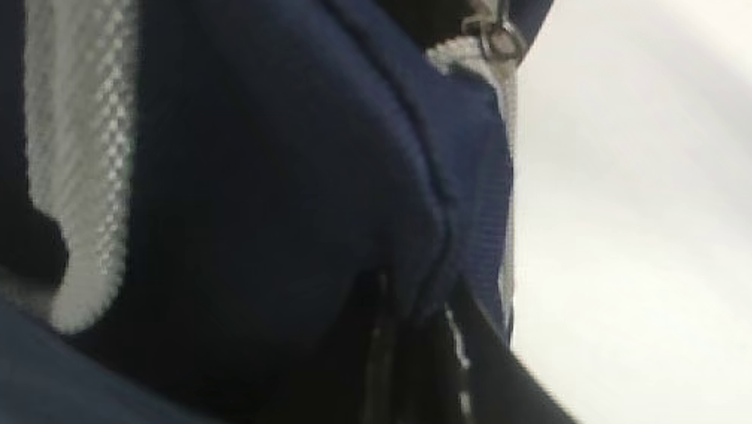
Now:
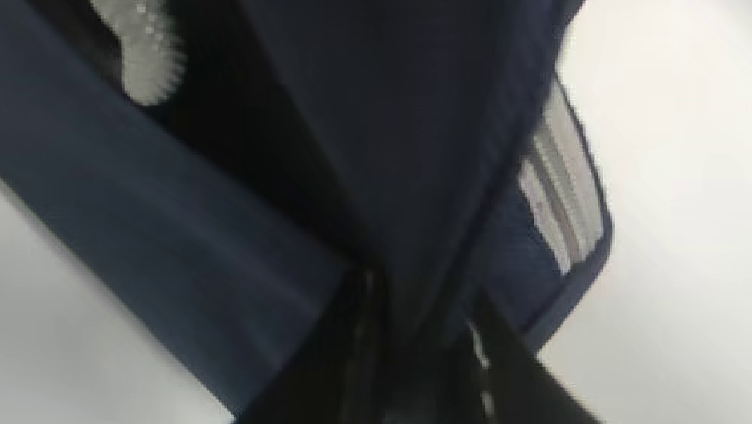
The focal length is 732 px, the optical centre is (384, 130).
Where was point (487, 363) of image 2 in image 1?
on the gripper
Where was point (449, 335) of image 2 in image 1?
on the gripper
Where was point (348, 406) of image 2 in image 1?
on the gripper
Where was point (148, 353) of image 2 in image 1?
out of view
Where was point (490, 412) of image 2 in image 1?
on the gripper
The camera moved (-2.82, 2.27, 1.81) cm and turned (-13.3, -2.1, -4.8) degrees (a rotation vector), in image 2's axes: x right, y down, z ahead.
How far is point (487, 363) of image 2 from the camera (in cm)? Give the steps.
Match in image 1: it moves with the camera, so can't triangulate
Estimated depth ≈ 8.7 cm
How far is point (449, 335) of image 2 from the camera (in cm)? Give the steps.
Match in image 1: it moves with the camera, so can't triangulate
Estimated depth ≈ 9.7 cm
